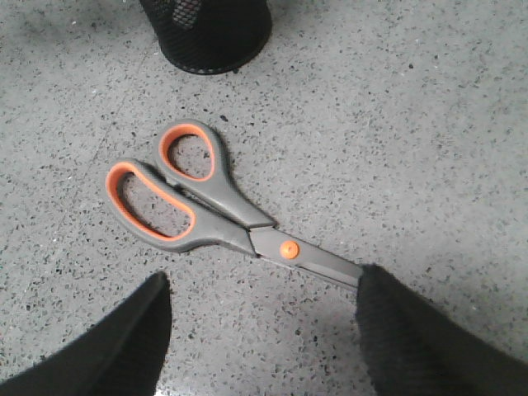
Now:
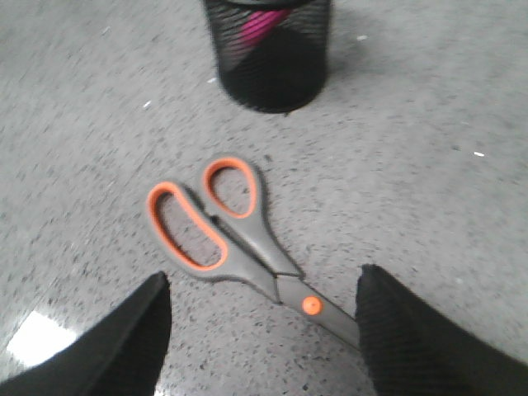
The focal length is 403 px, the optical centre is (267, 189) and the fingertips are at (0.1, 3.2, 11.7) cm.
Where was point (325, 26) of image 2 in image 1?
out of view
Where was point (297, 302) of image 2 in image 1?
[274, 250]
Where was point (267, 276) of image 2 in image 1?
[240, 231]
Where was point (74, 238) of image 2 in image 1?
[42, 239]
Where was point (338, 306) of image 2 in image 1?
[317, 245]
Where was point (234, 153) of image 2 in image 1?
[189, 120]
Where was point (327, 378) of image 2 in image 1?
[318, 317]
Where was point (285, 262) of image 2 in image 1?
[256, 215]
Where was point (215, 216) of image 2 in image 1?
[178, 185]
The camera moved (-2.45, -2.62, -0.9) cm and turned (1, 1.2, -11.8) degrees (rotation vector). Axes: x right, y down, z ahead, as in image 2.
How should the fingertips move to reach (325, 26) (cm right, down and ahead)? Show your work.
Match in image 1: out of view, so can't triangulate
Estimated depth ≈ 25.1 cm
Right of the camera = (x − centre x) × depth ÷ focal length = (325 − 267) × 25.1 ÷ 403 = 3.6 cm
Down from the camera = (y − centre y) × depth ÷ focal length = (26 − 189) × 25.1 ÷ 403 = -10.2 cm
Offset = (right, down, depth) − fingertips = (3.6, -10.2, 25.1) − (0.1, 3.2, 11.7) = (3.5, -13.4, 13.4) cm
If I closed now, would that point be between the fingertips? no
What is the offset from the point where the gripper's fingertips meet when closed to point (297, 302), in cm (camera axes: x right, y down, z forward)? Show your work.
Match in image 1: (274, 250)
Lens distortion: small
Without the rotation = (274, 250) rotated by (-1, -1.2, 11.8) degrees = (252, 256)
Disparity in y = 256 − 302 = -46 px
Pixels from centre = 256 − 189 = 67 px
Depth = (focal length × move down − pixels from centre × move ahead) ÷ disparity = (403 × (-2.62) − 67 × (-0.9)) ÷ (-46) = (-1055.86 − (-60.3)) ÷ (-46) = -995.56 ÷ (-46) = 21.6 cm
Right of the camera = (x − centre x) × depth ÷ focal length = (297 − 267) × 21.6 ÷ 403 = 1.6 cm
Down from the camera = (y − centre y) × depth ÷ focal length = (302 − 189) × 21.6 ÷ 403 = 6.1 cm
Offset = (right, down, depth) − fingertips = (1.6, 6.1, 21.6) − (0.1, 3.2, 11.7) = (1.5, 2.9, 9.9) cm
If I closed now, would that point be between the fingertips? no
